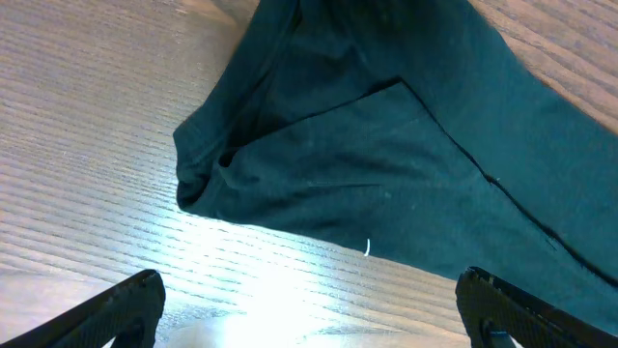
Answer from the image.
- How far does the hand need to go straight ahead to be even with the fabric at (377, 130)? No need to be exact.
- 0.13 m
- can u tell if the fabric is left or right of gripper
- right
